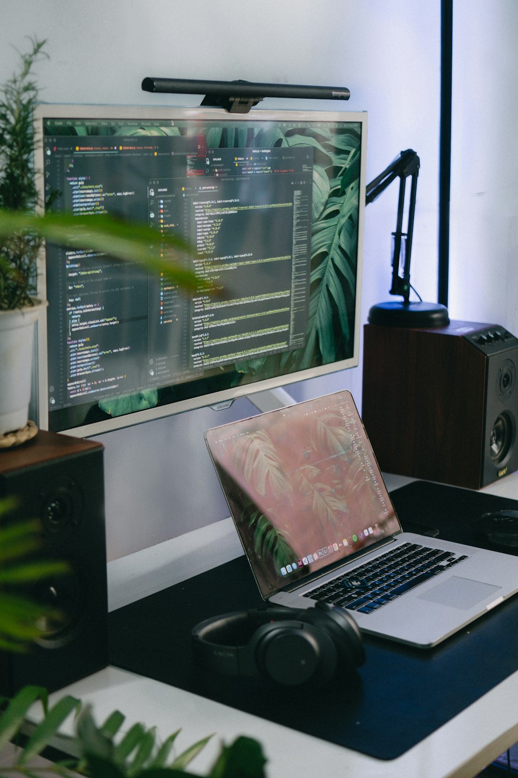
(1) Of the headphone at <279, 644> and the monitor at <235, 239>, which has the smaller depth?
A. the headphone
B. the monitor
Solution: A. the headphone
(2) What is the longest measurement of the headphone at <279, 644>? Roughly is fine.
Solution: 0.2 metres
